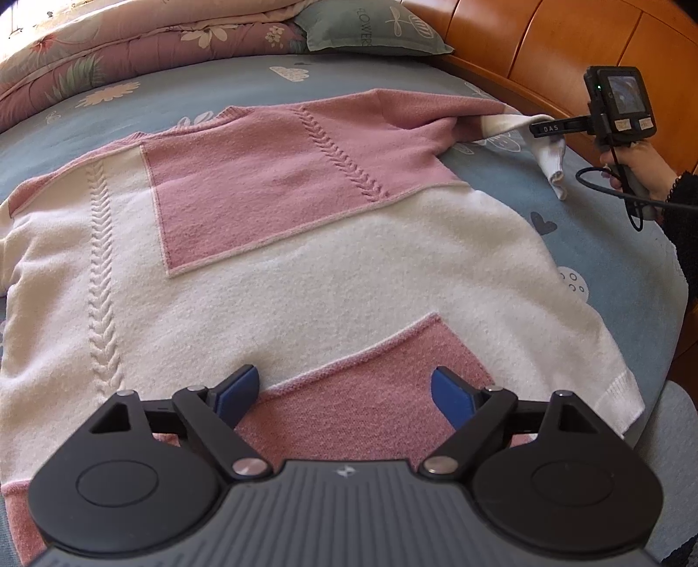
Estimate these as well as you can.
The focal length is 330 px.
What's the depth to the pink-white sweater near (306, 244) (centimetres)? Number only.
22.0
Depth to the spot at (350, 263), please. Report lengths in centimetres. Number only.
21.5
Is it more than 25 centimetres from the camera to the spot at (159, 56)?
yes
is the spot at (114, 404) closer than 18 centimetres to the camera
yes
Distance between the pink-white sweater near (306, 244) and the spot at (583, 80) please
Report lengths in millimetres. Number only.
767
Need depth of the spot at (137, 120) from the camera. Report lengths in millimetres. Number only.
351
